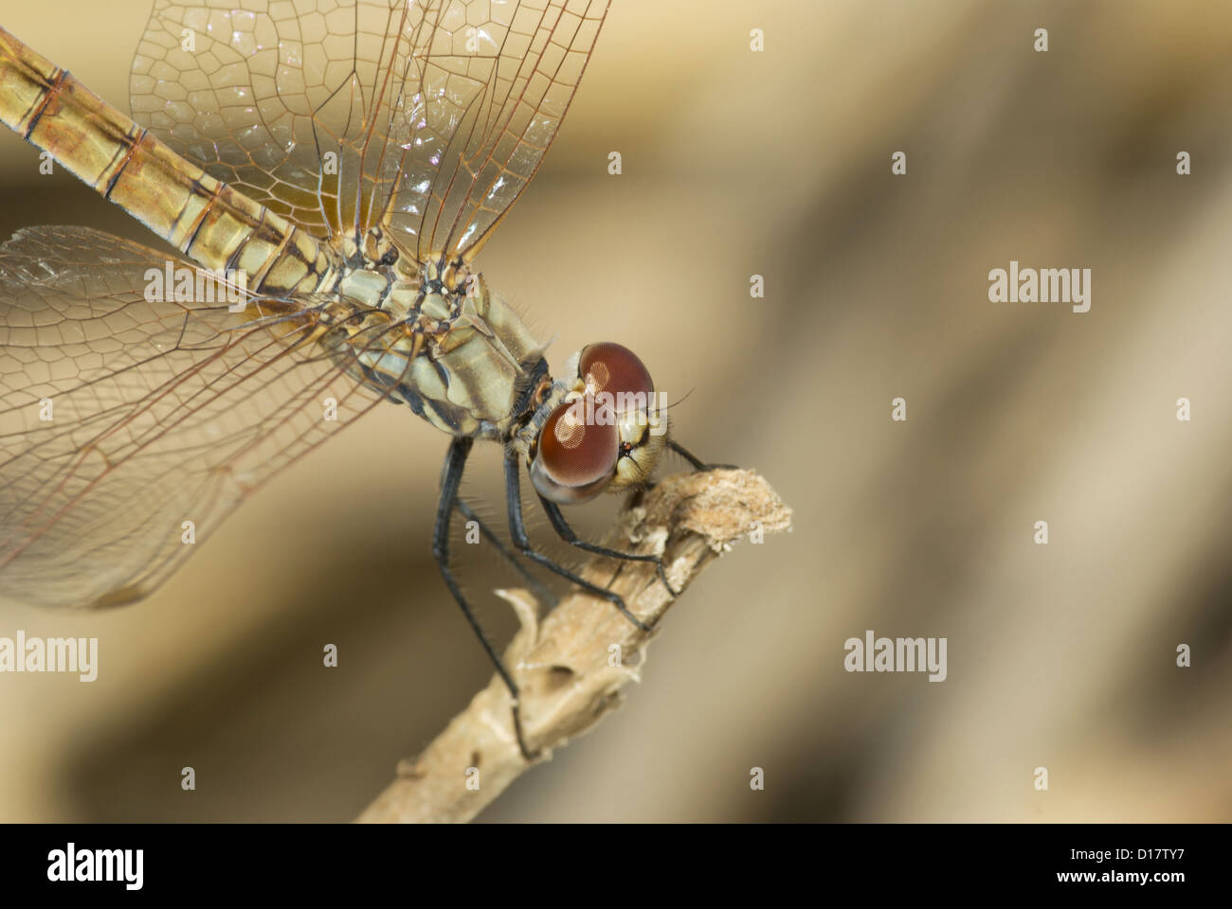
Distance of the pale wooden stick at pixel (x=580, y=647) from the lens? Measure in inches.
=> 1.7 inches.
